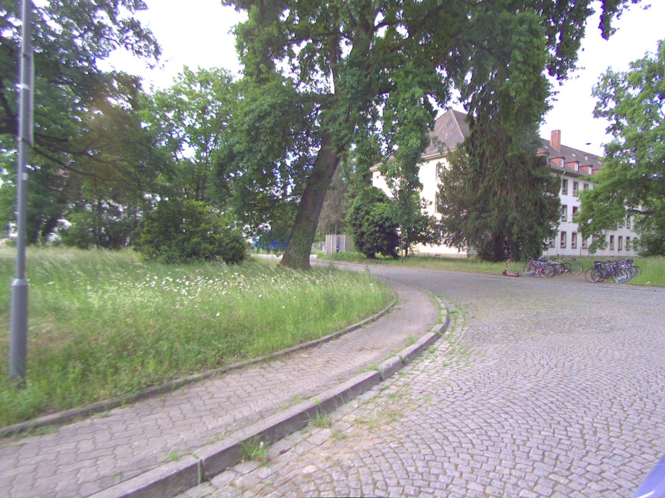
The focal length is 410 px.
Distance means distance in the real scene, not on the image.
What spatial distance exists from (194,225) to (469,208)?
19.6m

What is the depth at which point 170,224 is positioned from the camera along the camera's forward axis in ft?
73.1

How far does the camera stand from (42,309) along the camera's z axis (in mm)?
5166

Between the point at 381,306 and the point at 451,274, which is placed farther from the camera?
the point at 451,274

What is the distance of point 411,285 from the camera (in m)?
15.8

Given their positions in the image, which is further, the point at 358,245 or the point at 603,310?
the point at 358,245

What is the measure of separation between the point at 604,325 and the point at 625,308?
3.10 metres

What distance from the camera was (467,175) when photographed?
31.4 metres

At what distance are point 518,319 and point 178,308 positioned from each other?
727 cm

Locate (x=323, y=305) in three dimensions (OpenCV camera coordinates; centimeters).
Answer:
(-16, 103, 786)

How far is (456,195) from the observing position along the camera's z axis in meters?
31.3

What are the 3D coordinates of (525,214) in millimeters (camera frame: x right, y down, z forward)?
(13917, -2374, 29045)

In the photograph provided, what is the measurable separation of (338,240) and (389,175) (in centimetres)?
3840

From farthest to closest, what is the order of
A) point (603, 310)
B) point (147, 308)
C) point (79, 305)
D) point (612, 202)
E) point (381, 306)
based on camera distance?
point (612, 202), point (603, 310), point (381, 306), point (147, 308), point (79, 305)

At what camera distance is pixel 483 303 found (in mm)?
11499

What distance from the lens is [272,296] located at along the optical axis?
7699mm

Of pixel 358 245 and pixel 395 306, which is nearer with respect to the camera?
pixel 395 306

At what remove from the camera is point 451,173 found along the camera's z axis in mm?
33587

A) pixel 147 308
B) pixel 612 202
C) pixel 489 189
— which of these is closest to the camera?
pixel 147 308

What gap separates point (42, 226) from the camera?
4287cm

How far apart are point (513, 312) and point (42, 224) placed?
4741 centimetres

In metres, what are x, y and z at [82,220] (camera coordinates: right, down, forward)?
(-21.87, -2.39, 37.16)

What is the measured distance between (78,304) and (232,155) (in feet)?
34.1
